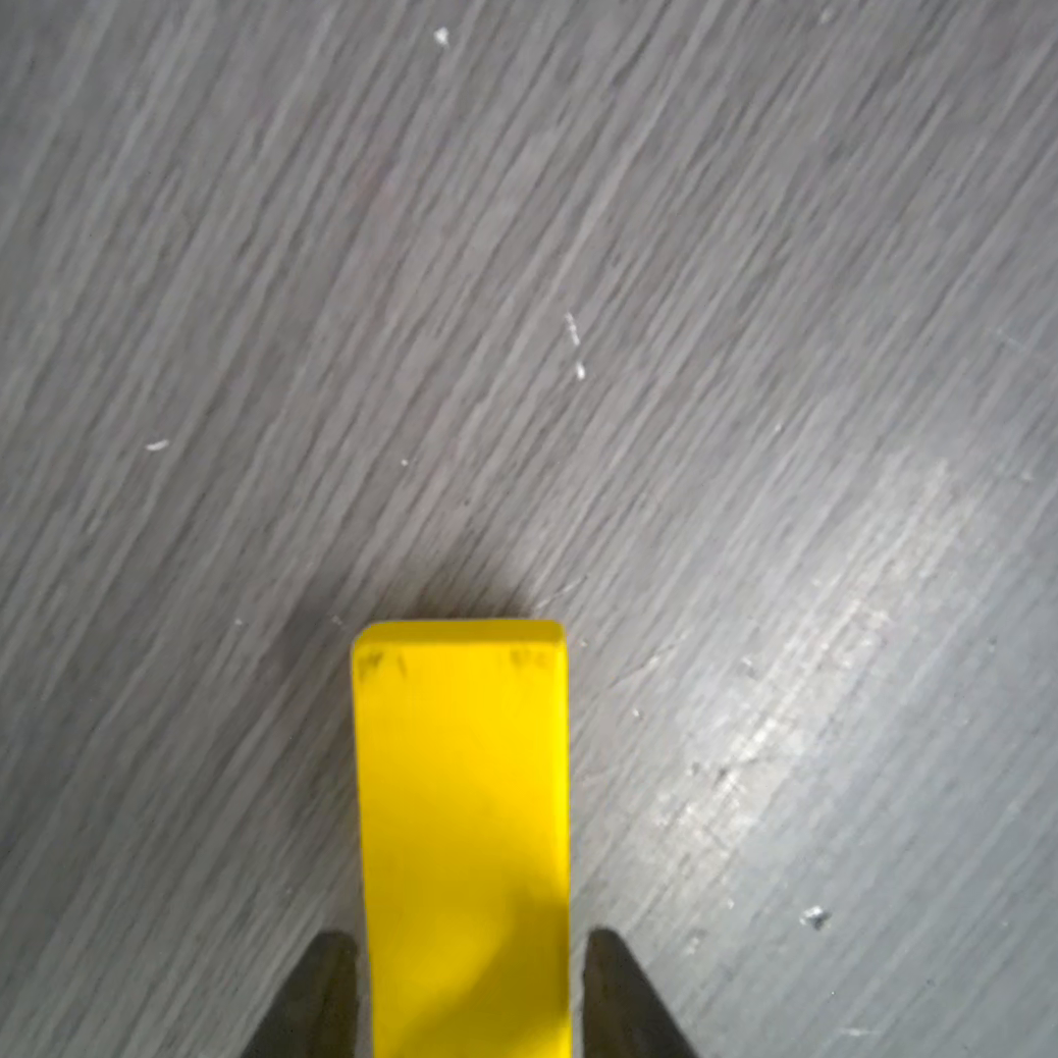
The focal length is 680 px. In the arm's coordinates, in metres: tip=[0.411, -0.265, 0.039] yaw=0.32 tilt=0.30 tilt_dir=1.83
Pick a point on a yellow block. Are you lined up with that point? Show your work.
Yellow block: pixel (432, 961)
Where the gripper would land: (453, 975)
Error right in the image ≈ -0.002 m
Error up in the image ≈ 0.006 m
Image right, in the arm's axes = (cos(yaw), sin(yaw)) = (cos(0.32), sin(0.32)) = (0.949, 0.315)
Image up, in the arm's axes = (-sin(yaw), cos(yaw)) = (-0.315, 0.949)
Move = error right × image right + error up × image up = -0.002 × (0.949, 0.315) + 0.006 × (-0.315, 0.949) = (-0.004, 0.005) m
Target = tip + move = (0.411, -0.265) + (-0.004, 0.005) = (0.407, -0.260) m
Distance to move = √((-0.004)² + 0.005²) = 0.006 m
Lined up (within 0.02 m)? 0.006 < 0.02, so yes
